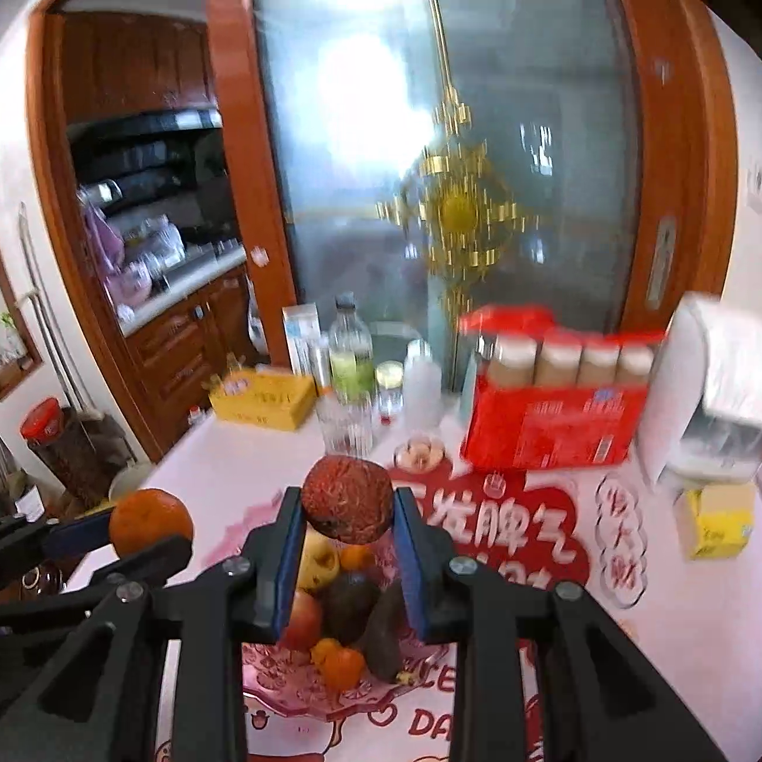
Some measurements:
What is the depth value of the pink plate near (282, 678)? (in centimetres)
It's about 27.2 centimetres away.

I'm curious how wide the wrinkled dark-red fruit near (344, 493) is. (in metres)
Maybe 0.028 metres.

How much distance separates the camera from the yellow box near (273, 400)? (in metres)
0.615 metres.

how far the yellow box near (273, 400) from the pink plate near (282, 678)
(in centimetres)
They're about 44.4 centimetres apart.

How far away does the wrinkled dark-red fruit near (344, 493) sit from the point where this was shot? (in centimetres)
It's 10.4 centimetres away.

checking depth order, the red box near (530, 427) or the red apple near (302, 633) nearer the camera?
The nearer one is the red apple.

